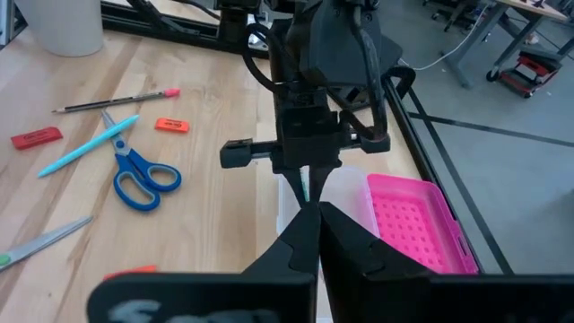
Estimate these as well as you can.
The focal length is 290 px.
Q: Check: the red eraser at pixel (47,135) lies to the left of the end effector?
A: yep
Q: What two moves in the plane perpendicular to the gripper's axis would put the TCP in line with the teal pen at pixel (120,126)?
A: 251 mm left, then 40 mm down
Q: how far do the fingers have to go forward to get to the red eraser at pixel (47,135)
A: 273 mm
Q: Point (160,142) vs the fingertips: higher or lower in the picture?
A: higher
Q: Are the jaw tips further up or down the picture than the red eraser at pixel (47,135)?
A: down
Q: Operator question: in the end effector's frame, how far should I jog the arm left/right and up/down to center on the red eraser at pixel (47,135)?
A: 331 mm left, then 43 mm down
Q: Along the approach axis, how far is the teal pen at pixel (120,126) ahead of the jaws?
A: 308 mm
